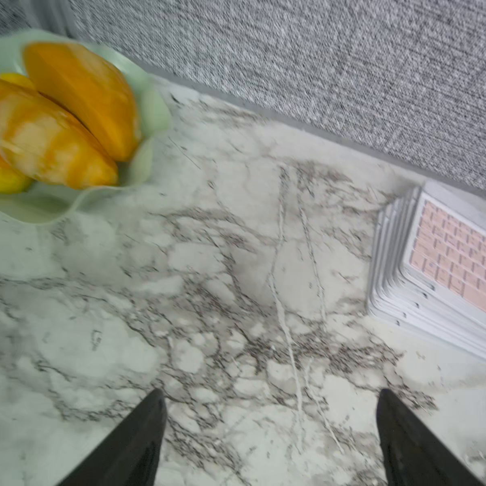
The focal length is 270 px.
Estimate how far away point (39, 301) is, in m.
0.232
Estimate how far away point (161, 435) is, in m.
0.095
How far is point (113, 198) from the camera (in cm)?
29.1
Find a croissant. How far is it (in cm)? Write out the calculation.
Location: (40, 139)
Edges: (10, 164), (52, 101)
Apparent size = √((52 - 10)² + (164 - 101)²) = 76 px
Real size ≈ 6.1 cm
Distance = focal length × real size / apparent size = 270 × 6.1 / 76 = 21.7 cm
